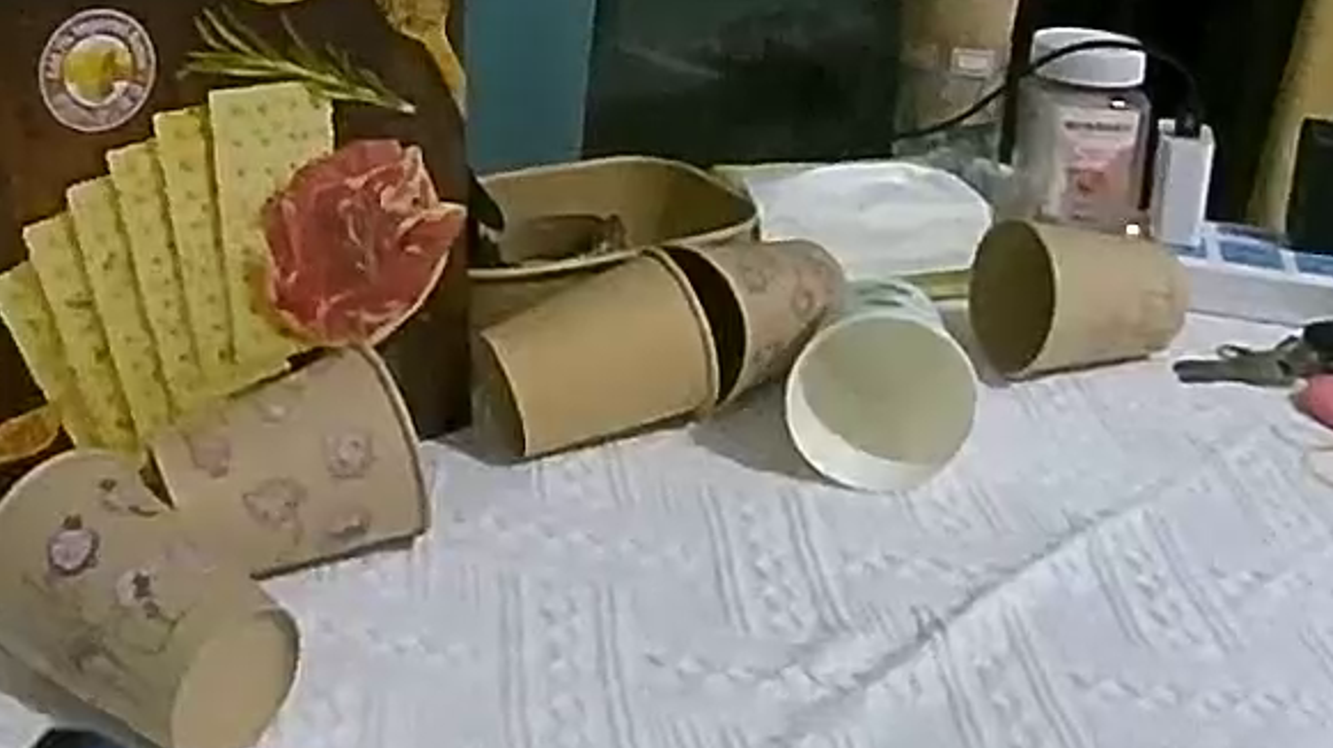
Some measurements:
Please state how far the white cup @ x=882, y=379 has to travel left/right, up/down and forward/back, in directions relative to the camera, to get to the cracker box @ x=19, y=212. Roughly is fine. Left: 296 mm, up: 59 mm, back: 122 mm.
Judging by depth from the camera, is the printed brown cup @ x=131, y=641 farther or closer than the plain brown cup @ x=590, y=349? Closer.
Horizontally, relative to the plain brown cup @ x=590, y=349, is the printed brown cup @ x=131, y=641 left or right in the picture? Left.
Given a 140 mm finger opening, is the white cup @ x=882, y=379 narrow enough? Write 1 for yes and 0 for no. 1
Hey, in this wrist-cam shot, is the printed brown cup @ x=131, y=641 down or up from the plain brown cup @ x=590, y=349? Down.
